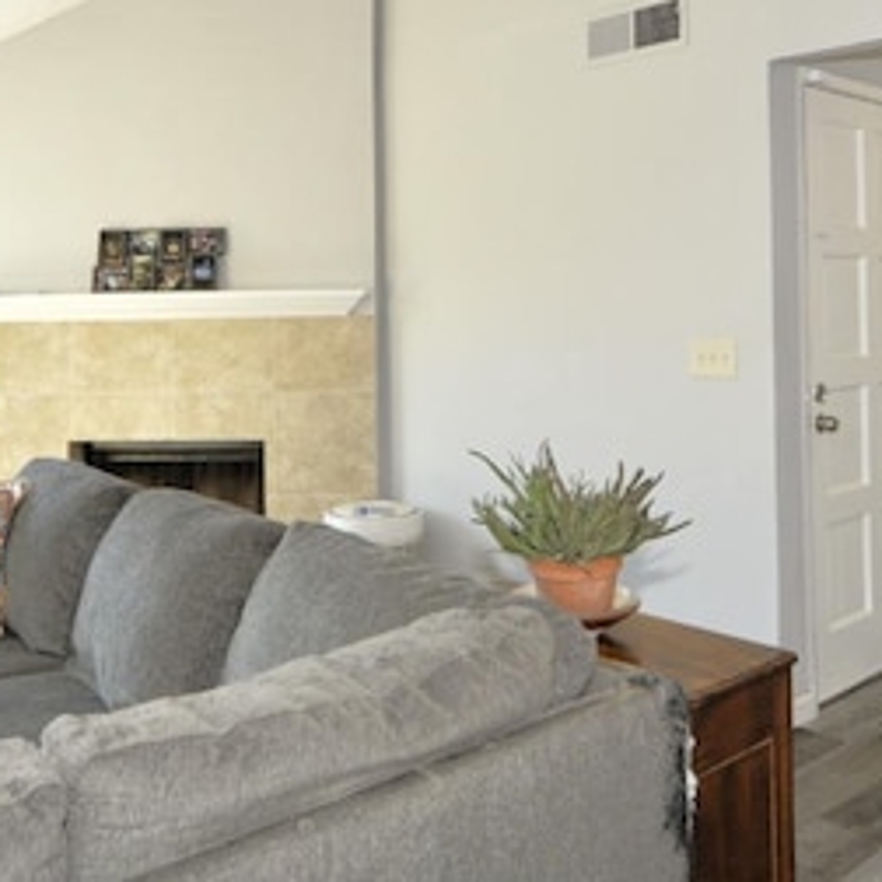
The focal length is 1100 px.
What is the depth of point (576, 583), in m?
2.04
